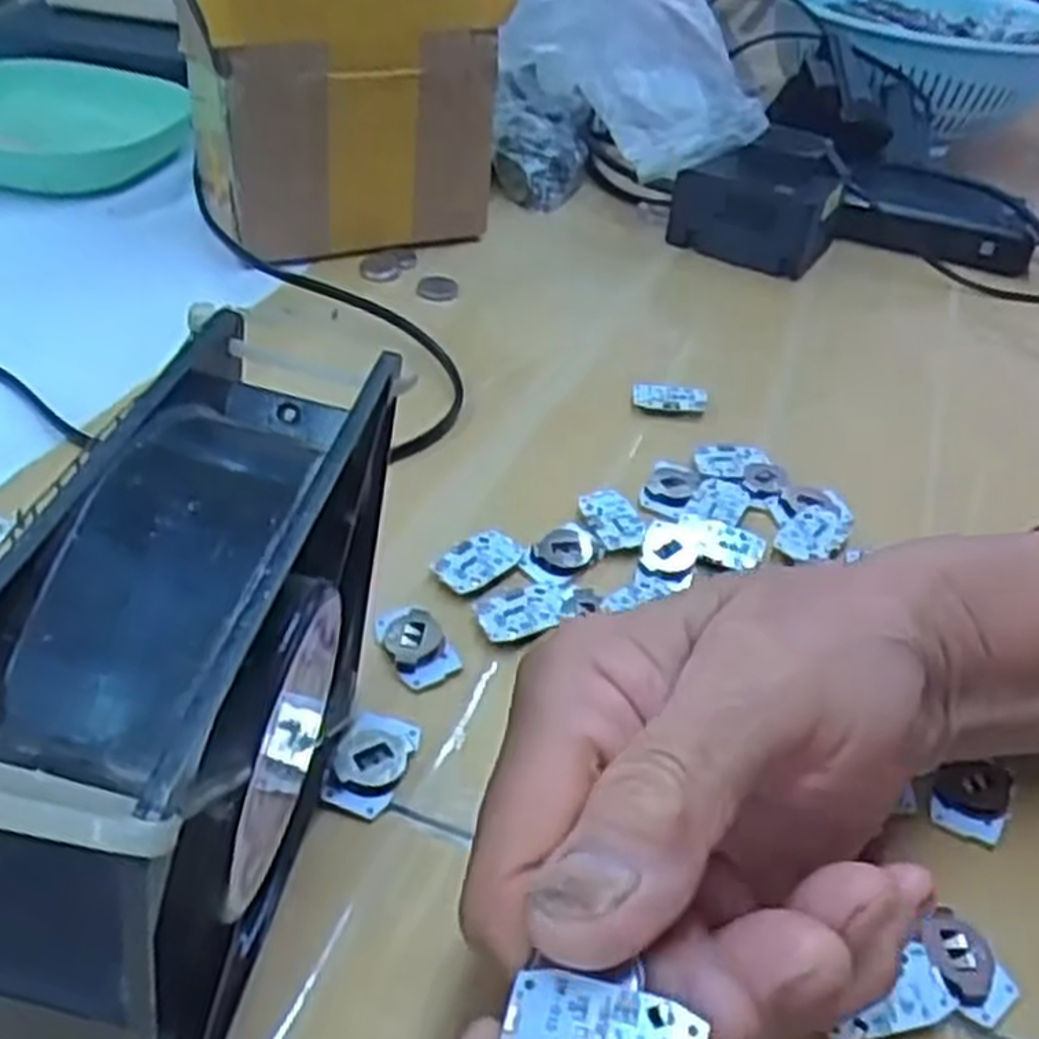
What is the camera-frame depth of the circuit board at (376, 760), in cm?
26.8
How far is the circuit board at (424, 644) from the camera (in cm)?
30.1
